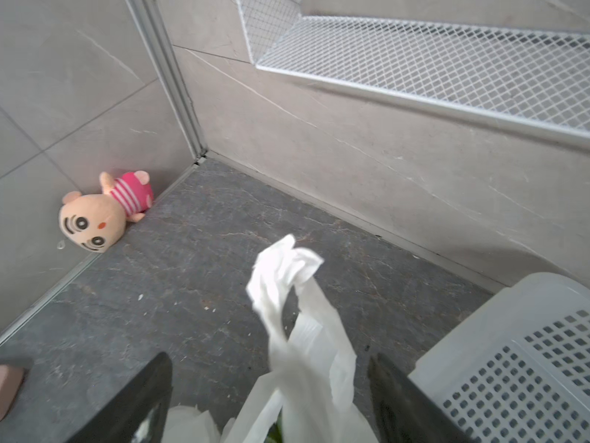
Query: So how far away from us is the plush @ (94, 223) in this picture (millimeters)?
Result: 445
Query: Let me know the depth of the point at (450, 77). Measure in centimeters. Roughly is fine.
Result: 20
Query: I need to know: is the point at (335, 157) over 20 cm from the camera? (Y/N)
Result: Y.
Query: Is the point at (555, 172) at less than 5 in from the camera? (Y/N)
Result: N.
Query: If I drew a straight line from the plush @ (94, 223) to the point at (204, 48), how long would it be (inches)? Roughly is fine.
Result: 15
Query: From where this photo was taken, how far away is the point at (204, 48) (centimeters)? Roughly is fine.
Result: 43
